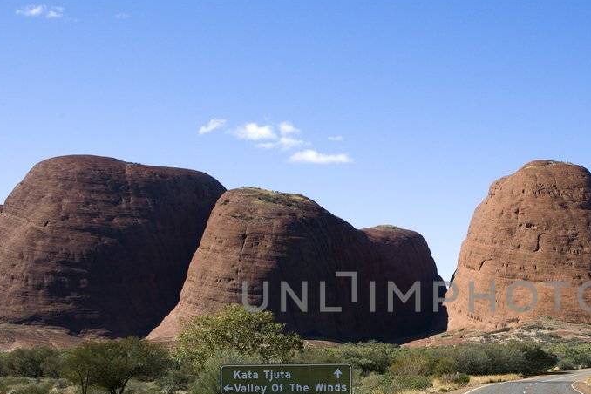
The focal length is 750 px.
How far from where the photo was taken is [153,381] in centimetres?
4706

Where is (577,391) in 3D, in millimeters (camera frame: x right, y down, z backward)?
(11606, 8058, -28906)

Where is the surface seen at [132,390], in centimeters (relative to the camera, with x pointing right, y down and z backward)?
(-777, 955, -3757)

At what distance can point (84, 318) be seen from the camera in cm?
8320

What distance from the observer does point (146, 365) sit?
38896 millimetres

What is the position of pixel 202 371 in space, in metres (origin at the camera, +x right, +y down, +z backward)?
(-2.99, 5.84, -25.18)

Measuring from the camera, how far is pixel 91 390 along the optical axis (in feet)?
127

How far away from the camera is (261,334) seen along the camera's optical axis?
32522 mm

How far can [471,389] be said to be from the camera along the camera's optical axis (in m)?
34.8

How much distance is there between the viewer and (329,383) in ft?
53.7

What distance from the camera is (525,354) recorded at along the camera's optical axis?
52.6 meters

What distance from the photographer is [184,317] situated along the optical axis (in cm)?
8045
